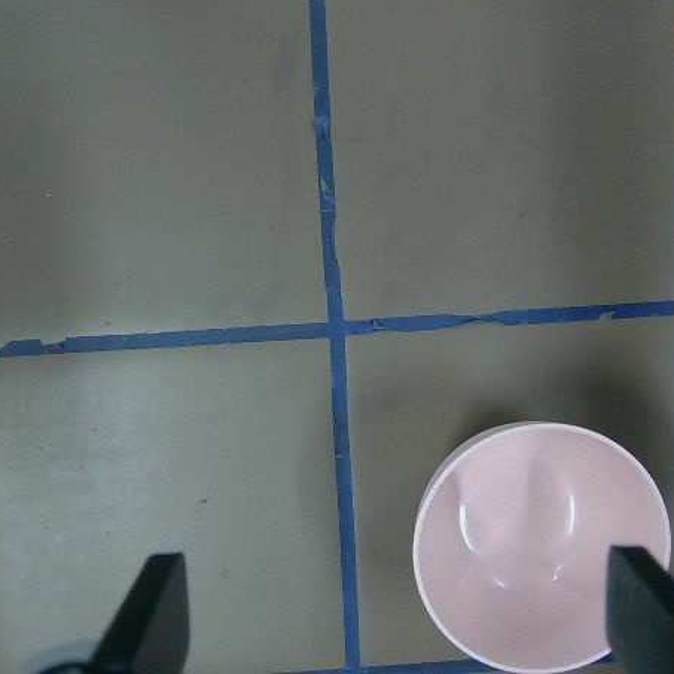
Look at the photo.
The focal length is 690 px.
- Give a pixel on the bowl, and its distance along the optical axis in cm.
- (542, 542), 46.0 centimeters
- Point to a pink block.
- I can't find the pink block in this picture.
